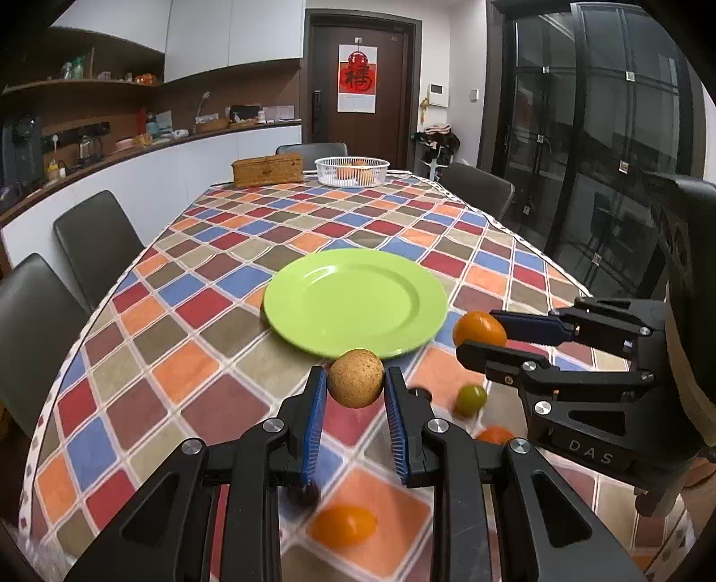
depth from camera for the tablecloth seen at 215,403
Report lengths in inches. 8.6 inches
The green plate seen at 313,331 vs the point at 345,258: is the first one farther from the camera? no
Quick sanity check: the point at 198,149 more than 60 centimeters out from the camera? yes
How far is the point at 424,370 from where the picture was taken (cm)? 26.2 centimeters
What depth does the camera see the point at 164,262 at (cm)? 43.6 centimeters
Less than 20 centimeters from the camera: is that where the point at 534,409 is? yes
